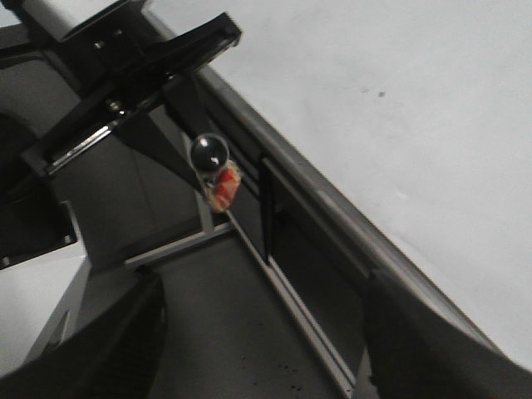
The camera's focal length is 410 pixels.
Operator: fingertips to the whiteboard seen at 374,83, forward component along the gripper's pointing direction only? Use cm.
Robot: About 31.7 centimetres
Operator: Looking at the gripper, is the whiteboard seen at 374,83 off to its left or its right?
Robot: Right
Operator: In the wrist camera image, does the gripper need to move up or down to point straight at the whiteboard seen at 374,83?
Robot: Up
